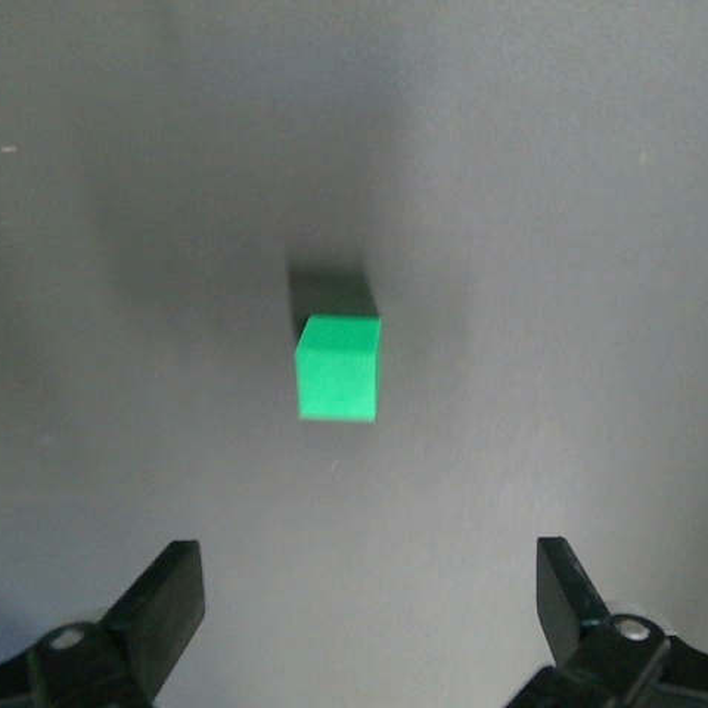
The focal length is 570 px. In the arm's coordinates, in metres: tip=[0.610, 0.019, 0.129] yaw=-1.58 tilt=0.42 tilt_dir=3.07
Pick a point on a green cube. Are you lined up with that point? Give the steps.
Green cube: at (337, 369)
Where the gripper would land: (391, 356)
Error right in the picture ≈ -0.022 m
Error up in the picture ≈ 0.011 m (as if seen from straight overhead; perspective puts the point's pixel below the landing spot)
Picture right, in the arm's axes = (cos(yaw), sin(yaw)) = (cos(-1.58), sin(-1.58)) = (-0.009, -1.000)
Picture up, in the arm's axes = (-sin(yaw), cos(yaw)) = (1.000, -0.009)
Move = error right × picture right + error up × picture up = -0.022 × (-0.009, -1.000) + 0.011 × (1.000, -0.009) = (0.011, 0.022) m
New position = tip + move = (0.610, 0.019) + (0.011, 0.022) = (0.621, 0.041) m
Distance to move = √(0.011² + 0.022²) = 0.025 m
Lined up (within 0.02 m)? 0.025 ≥ 0.02, so no
